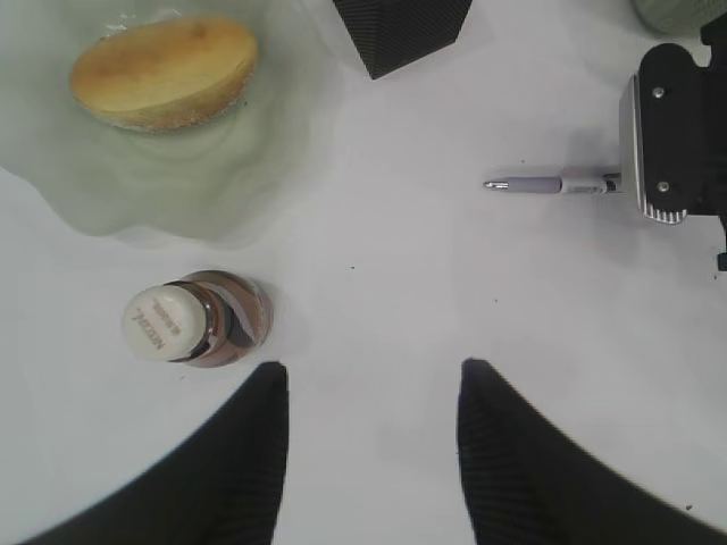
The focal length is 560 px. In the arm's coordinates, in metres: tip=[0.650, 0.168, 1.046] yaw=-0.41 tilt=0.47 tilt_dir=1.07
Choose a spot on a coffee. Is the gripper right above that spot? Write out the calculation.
Coffee: pixel (194, 321)
Going straight down, the gripper lands at: (350, 337)
Offset right in the image ~ -0.070 m
Offset up in the image ~ 0.014 m
Image right, in the arm's axes = (cos(yaw), sin(yaw)) = (cos(-0.41), sin(-0.41)) = (0.917, -0.399)
Image up, in the arm's axes = (-sin(yaw), cos(yaw)) = (0.399, 0.917)
Move = offset right * image right + offset up * image up = -0.070 * (0.917, -0.399) + 0.014 * (0.399, 0.917) = (-0.059, 0.041) m
Target = tip + move = (0.650, 0.168) + (-0.059, 0.041) = (0.591, 0.209) m
Distance to move = sqrt((-0.059)**2 + 0.041**2) = 0.072 m
Lined up (within 0.02 m)? 0.072 >= 0.02, so no
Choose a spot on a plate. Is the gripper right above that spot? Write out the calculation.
Plate: pixel (172, 170)
Going straight down, the gripper lands at: (350, 337)
Offset right in the image ~ -0.128 m
Offset up in the image ~ 0.118 m
Image right, in the arm's axes = (cos(yaw), sin(yaw)) = (cos(-0.41), sin(-0.41)) = (0.917, -0.399)
Image up, in the arm's axes = (-sin(yaw), cos(yaw)) = (0.399, 0.917)
Move = offset right * image right + offset up * image up = -0.128 * (0.917, -0.399) + 0.118 * (0.399, 0.917) = (-0.070, 0.159) m
Target = tip + move = (0.650, 0.168) + (-0.070, 0.159) = (0.580, 0.327) m
Distance to move = sqrt((-0.070)**2 + 0.159**2) = 0.174 m
Lined up (within 0.02 m)? 0.174 >= 0.02, so no
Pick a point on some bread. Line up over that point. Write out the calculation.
Bread: pixel (165, 70)
Going straight down, the gripper lands at: (350, 337)
Offset right in the image ~ -0.117 m
Offset up in the image ~ 0.165 m
Image right, in the arm's axes = (cos(yaw), sin(yaw)) = (cos(-0.41), sin(-0.41)) = (0.917, -0.399)
Image up, in the arm's axes = (-sin(yaw), cos(yaw)) = (0.399, 0.917)
Move = offset right * image right + offset up * image up = -0.117 * (0.917, -0.399) + 0.165 * (0.399, 0.917) = (-0.041, 0.198) m
Target = tip + move = (0.650, 0.168) + (-0.041, 0.198) = (0.609, 0.366) m
Distance to move = sqrt((-0.041)**2 + 0.198**2) = 0.202 m
Lined up to begin with (within 0.02 m)? 0.202 >= 0.02, so no
